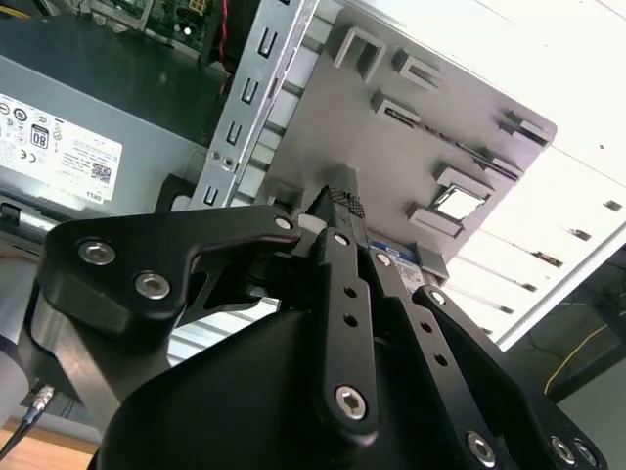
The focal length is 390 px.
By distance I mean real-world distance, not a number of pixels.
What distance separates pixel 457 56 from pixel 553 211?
19.2 cm

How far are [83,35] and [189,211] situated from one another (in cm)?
22.8

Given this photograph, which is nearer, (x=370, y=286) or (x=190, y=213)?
(x=190, y=213)

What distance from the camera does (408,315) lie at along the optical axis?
9.9 cm

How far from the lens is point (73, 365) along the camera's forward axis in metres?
0.072

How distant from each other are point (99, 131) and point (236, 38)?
0.090 meters

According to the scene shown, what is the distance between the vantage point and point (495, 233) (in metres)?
0.408

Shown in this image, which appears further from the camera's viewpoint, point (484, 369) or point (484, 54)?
point (484, 54)

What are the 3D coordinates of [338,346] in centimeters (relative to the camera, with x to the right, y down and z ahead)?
(0.5, 2.3, 7.8)

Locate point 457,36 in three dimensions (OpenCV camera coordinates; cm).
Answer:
(11.8, -15.8, 31.2)

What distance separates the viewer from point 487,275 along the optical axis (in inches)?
17.24

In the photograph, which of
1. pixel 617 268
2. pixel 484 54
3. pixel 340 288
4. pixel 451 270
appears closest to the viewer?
pixel 340 288

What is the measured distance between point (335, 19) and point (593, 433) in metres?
2.044

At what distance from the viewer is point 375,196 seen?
0.382m

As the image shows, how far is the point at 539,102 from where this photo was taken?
33.6 centimetres

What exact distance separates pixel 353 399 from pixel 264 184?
1.076ft

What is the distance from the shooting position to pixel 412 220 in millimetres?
382

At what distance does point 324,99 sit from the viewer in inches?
13.23

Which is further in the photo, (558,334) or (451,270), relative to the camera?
(558,334)

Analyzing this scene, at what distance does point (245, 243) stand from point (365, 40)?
230mm

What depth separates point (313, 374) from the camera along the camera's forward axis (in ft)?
0.234

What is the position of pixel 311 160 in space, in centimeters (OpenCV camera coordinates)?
(0.0, -6.8, 36.6)

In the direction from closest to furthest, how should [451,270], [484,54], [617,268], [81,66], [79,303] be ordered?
[79,303] < [81,66] < [484,54] < [451,270] < [617,268]
